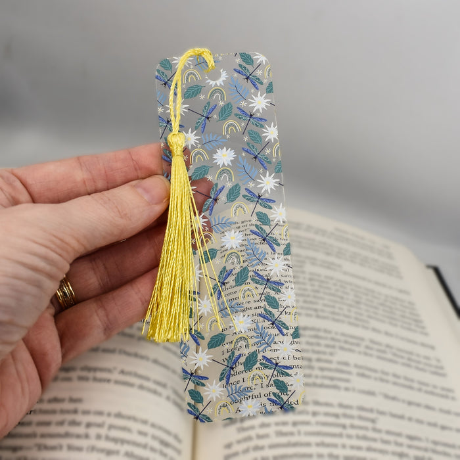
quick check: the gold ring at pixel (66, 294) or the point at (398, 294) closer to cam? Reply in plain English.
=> That would be the gold ring at pixel (66, 294).
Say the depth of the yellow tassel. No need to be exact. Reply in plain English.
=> 26 cm from the camera.
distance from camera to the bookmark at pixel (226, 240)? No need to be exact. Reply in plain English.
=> That's 28 cm.
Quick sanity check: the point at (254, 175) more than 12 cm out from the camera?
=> yes
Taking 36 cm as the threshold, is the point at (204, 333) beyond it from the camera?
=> no
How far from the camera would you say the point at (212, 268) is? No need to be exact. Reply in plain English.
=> Depth: 27 cm.
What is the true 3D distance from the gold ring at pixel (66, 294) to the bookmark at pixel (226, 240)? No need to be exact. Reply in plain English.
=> I'd say 8 cm.
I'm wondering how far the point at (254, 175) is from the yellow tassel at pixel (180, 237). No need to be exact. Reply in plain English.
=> roughly 4 cm
